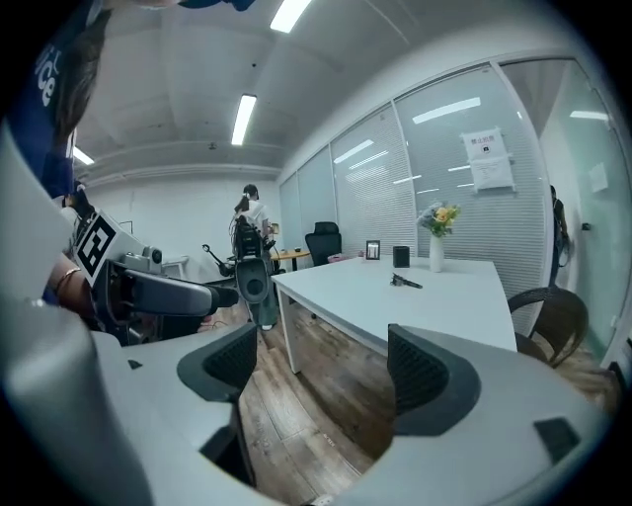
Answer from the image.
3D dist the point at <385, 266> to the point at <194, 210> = 4.1 metres
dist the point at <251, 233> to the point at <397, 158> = 1.7 metres
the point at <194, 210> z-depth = 2.9 metres
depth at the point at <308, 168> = 2.5 metres
